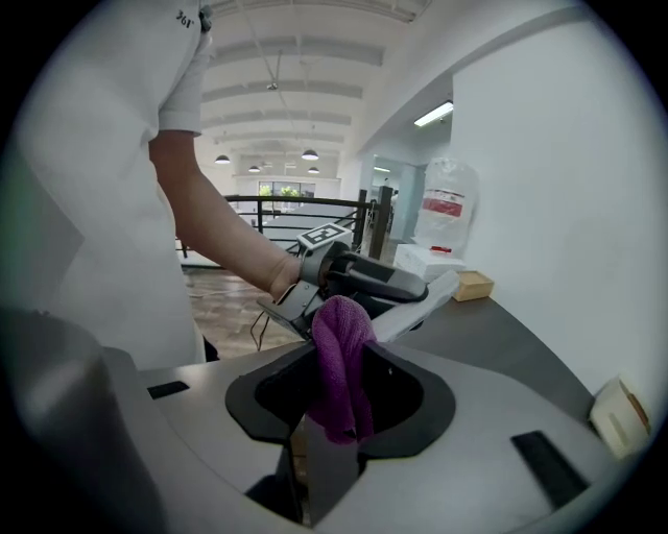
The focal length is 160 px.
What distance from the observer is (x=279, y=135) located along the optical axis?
3.689 meters

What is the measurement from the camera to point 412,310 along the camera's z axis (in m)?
0.133

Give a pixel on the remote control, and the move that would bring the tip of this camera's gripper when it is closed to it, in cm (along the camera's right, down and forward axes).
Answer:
(418, 306), offset (7.8, -1.5, 2.7)

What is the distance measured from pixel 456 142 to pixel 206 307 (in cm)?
253.3

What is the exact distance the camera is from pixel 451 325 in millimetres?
411

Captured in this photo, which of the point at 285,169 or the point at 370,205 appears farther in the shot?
the point at 285,169

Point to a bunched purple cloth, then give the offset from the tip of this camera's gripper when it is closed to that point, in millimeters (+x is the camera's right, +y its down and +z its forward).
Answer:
(341, 365), offset (8, 12, -14)

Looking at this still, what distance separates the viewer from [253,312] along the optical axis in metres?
1.410

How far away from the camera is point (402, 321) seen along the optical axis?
130 millimetres

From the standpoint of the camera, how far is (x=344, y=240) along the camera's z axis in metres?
0.211

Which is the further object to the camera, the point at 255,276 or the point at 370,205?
the point at 370,205

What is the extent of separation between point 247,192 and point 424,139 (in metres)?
5.384

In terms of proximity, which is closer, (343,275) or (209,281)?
(343,275)

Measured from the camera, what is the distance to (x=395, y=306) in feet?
0.478

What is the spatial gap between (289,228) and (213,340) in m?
1.655

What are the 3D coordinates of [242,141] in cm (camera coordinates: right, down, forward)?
(-304.8, -384.9, 366.4)

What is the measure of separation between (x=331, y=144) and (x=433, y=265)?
5.130 meters

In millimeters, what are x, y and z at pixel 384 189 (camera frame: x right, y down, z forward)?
(579, -1005, 1928)

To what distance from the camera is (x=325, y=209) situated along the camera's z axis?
88.67 inches
